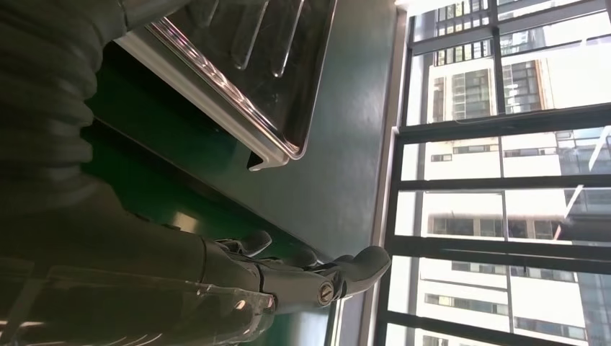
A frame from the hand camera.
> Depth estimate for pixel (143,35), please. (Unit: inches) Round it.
7 in
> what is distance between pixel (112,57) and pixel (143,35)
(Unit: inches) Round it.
3 in
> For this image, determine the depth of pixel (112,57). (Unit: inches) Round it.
10 in
